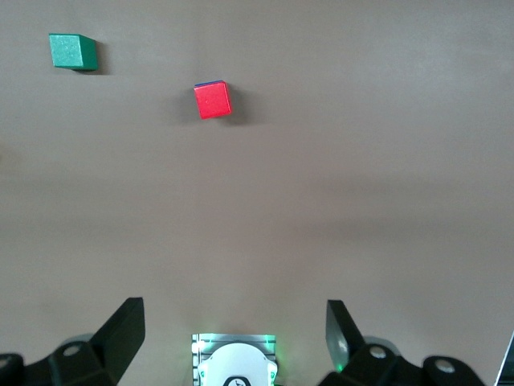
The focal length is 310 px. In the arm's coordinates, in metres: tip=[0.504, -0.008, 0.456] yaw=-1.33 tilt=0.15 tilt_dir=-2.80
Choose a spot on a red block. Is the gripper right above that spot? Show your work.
Red block: at (213, 100)
Where the gripper would land: (247, 163)
Gap right in the picture ≈ -0.052 m
Gap up in the picture ≈ 0.117 m
Picture right, in the arm's axes = (cos(yaw), sin(yaw)) = (cos(-1.33), sin(-1.33)) = (0.238, -0.971)
Picture up, in the arm's axes = (-sin(yaw), cos(yaw)) = (0.971, 0.238)
Move = gap right × picture right + gap up × picture up = -0.052 × (0.238, -0.971) + 0.117 × (0.971, 0.238) = (0.101, 0.078) m
Goal = tip + move = (0.504, -0.008) + (0.101, 0.078) = (0.605, 0.070) m
Length of the move = √(0.101² + 0.078²) = 0.128 m
Lined up (within 0.02 m)? 0.128 ≥ 0.02, so no
